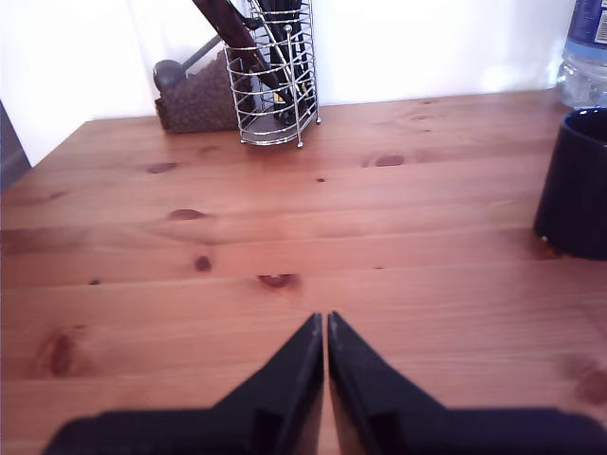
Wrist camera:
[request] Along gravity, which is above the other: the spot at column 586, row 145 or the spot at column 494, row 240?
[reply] spot at column 586, row 145
